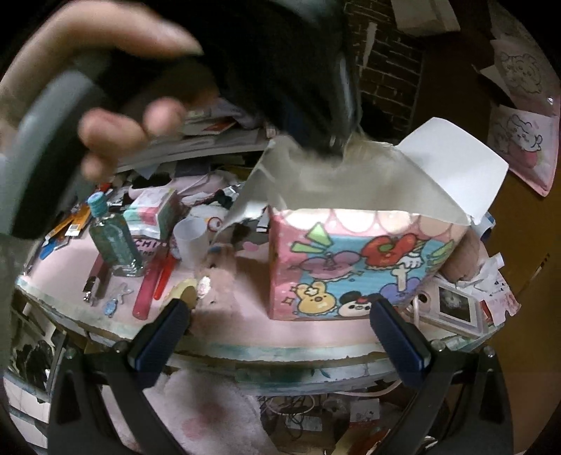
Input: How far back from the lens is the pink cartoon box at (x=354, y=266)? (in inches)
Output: 5.9
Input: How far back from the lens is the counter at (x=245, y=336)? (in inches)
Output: 7.7
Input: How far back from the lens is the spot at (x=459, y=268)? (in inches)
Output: 8.8
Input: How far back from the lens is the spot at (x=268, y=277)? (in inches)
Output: 10.0
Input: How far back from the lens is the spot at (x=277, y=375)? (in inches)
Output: 7.6
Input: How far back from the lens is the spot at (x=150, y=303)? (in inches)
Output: 8.0
